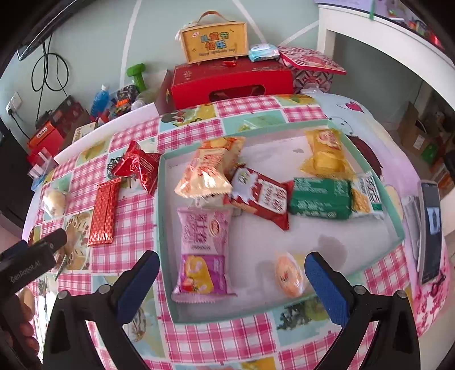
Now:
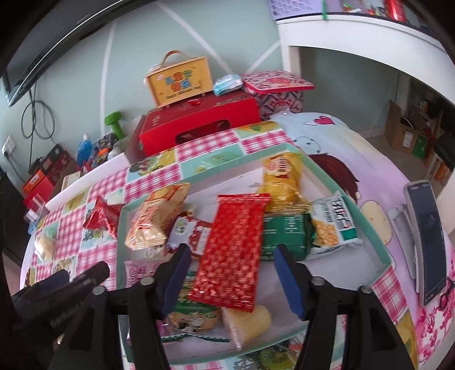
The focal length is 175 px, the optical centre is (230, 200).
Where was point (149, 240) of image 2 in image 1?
[209, 187]
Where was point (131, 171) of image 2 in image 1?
[163, 121]
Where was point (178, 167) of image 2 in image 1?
[220, 122]
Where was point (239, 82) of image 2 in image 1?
[276, 53]
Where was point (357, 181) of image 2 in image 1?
[381, 167]
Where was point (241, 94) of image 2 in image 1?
[277, 64]
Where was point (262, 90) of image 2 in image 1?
[299, 65]
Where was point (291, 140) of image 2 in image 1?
[326, 117]
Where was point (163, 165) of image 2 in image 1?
[202, 118]
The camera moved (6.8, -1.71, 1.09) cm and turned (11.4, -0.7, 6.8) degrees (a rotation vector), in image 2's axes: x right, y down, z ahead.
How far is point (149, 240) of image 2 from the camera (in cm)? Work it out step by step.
In image 1: (209, 187)
Lens distortion: too large to triangulate
Depth by eye ≈ 16.7 cm
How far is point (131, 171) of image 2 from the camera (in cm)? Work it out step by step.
In image 1: (163, 121)
Lens distortion: too large to triangulate
Depth by eye ≈ 33.8 cm
